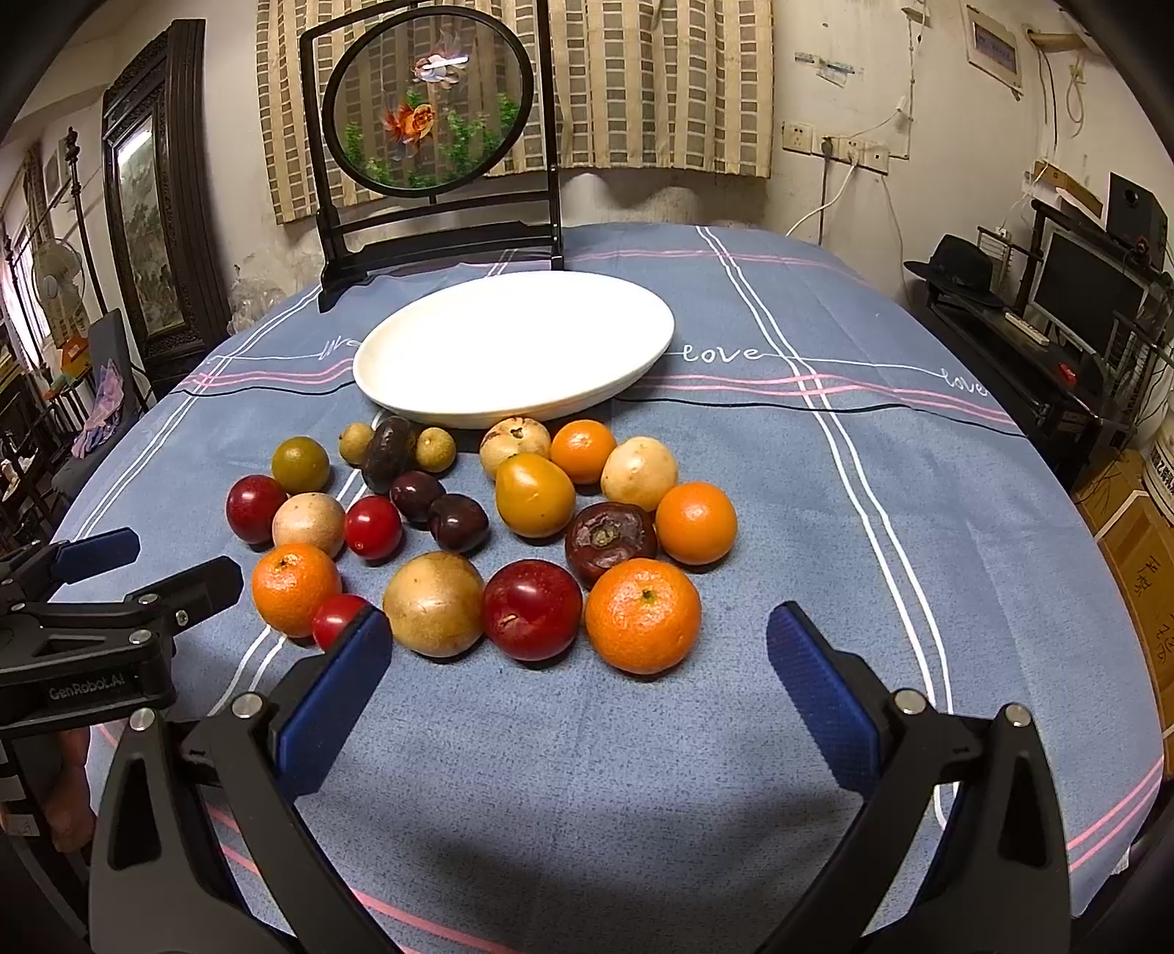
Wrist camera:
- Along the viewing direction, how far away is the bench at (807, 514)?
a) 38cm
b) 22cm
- b
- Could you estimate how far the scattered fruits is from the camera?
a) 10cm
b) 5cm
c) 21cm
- c
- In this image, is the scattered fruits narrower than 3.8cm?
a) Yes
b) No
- a
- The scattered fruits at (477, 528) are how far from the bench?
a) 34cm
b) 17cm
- b
